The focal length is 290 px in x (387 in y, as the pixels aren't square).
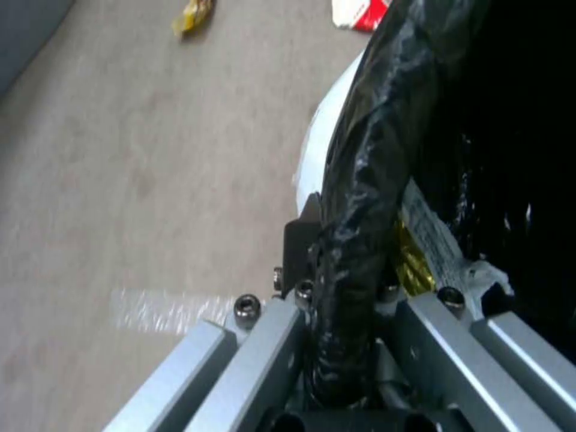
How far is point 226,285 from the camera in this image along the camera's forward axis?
0.46 meters

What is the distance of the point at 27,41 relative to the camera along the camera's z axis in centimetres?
67.9

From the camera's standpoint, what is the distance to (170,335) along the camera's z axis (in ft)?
1.45

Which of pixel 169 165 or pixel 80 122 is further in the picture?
pixel 80 122

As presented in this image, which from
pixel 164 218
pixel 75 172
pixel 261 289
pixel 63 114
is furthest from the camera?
pixel 63 114

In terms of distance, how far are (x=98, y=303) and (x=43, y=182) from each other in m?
0.26

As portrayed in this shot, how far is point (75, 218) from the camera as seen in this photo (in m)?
0.54

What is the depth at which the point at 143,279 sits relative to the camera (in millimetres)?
479

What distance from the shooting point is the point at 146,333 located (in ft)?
1.47

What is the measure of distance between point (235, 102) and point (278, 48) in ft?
0.44

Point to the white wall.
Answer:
(318, 150)

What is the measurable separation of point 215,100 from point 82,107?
30.5 centimetres

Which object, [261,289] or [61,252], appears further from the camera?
[61,252]

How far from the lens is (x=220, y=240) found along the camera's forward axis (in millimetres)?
486

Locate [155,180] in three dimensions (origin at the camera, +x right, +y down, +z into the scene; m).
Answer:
(-0.248, -0.052, 0.548)

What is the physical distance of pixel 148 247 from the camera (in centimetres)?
49.8

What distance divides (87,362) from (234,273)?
0.25 metres

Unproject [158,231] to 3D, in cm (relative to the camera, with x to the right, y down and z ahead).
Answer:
(-22.3, 1.8, 50.7)
